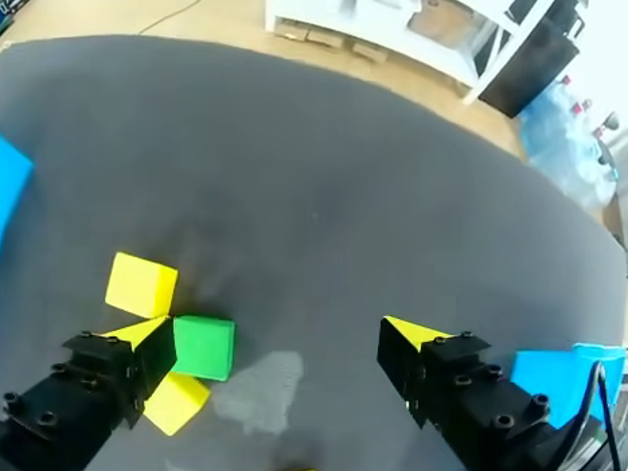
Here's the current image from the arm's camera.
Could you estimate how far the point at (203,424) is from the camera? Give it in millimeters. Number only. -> 136
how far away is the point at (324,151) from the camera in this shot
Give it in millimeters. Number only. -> 191
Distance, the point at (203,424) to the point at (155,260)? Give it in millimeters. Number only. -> 108
